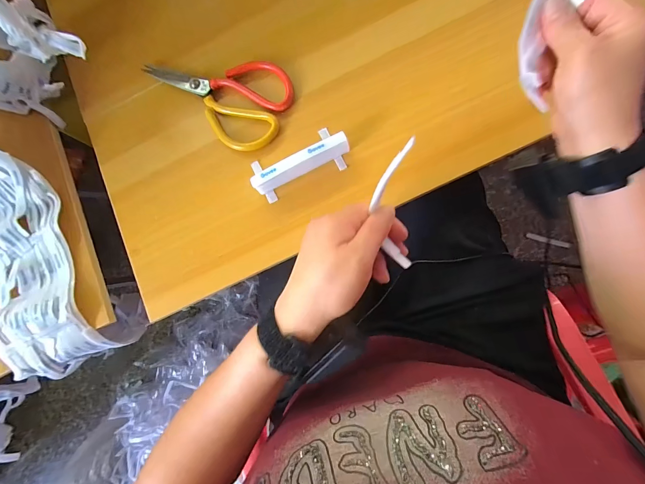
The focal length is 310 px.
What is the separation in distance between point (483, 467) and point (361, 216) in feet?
0.62

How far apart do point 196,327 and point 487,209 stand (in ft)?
2.59

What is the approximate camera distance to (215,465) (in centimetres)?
26.8

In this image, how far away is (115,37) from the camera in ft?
1.45

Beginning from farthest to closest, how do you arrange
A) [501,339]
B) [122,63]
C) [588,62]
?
1. [122,63]
2. [501,339]
3. [588,62]

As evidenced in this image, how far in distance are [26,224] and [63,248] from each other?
0.178 feet

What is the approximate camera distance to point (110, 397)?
88.2 cm

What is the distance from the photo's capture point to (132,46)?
0.44m

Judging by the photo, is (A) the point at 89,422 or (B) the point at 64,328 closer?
(B) the point at 64,328

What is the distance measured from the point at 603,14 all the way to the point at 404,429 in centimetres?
35.8

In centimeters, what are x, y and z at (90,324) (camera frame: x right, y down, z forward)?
(-28.9, 10.3, 38.1)

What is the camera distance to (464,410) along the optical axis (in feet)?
0.71

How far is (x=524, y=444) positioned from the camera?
0.622 feet

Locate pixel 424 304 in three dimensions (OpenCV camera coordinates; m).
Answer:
(0.127, 0.078, 0.381)

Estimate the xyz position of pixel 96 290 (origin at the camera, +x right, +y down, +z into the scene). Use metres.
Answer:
(-0.288, 0.061, 0.388)

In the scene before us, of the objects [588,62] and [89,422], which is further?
[89,422]

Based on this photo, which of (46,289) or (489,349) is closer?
(489,349)

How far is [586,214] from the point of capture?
0.29 m

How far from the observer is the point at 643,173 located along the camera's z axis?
0.25 metres

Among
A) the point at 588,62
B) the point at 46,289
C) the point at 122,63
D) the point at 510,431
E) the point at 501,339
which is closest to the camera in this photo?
the point at 510,431

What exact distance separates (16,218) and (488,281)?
0.59 m

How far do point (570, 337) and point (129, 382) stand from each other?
103.3 centimetres

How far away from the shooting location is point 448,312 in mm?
369
